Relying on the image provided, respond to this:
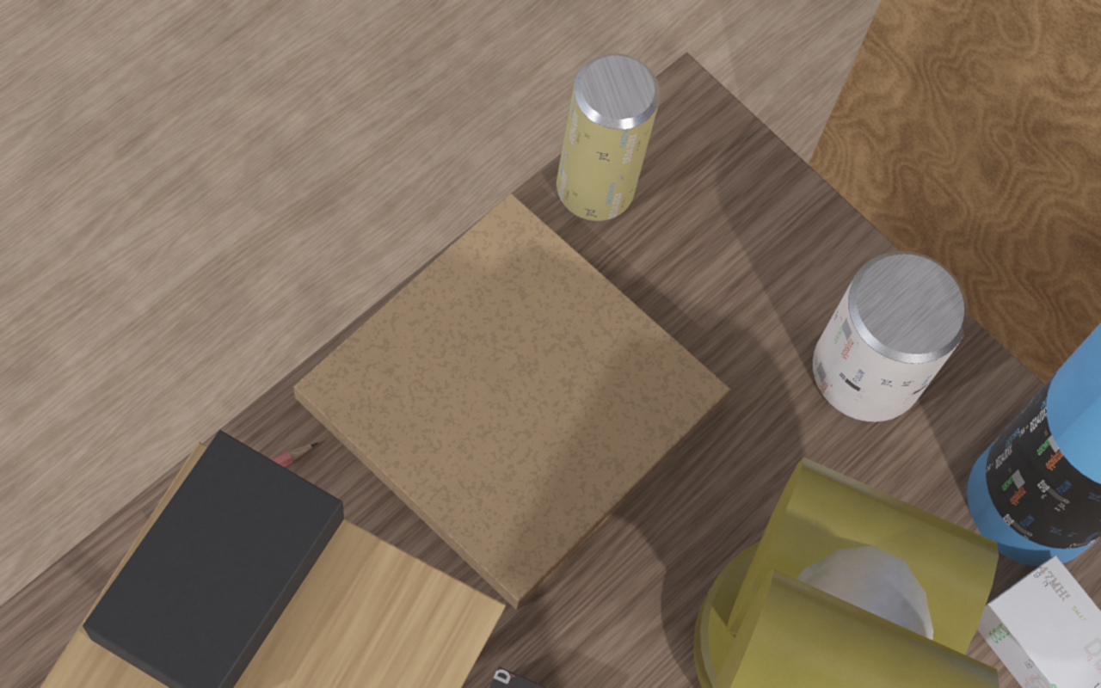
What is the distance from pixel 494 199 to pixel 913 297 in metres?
1.03

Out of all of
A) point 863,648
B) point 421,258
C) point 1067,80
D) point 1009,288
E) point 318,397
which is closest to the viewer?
point 863,648

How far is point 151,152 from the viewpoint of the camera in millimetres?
2084

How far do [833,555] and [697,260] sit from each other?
33.7 cm

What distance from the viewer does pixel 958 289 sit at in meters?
1.12

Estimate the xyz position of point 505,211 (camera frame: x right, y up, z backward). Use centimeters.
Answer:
(-3.0, 8.7, -121.8)

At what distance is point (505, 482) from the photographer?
1.15 m

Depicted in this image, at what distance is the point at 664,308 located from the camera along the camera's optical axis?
122.4 cm

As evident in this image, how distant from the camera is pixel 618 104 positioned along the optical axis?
112.6 cm

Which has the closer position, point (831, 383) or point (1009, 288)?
point (831, 383)

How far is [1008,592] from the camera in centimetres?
112.5

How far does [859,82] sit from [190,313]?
76.1 centimetres

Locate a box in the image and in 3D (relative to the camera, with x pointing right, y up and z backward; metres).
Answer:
[216,568], at (-0.155, -0.104, -0.861)

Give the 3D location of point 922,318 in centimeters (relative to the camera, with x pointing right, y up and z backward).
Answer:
(22.3, 1.5, -111.4)

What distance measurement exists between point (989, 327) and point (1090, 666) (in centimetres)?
79.0

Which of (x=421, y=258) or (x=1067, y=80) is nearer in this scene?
(x=1067, y=80)

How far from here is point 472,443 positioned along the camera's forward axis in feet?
3.79

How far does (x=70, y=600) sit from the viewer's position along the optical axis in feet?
3.67
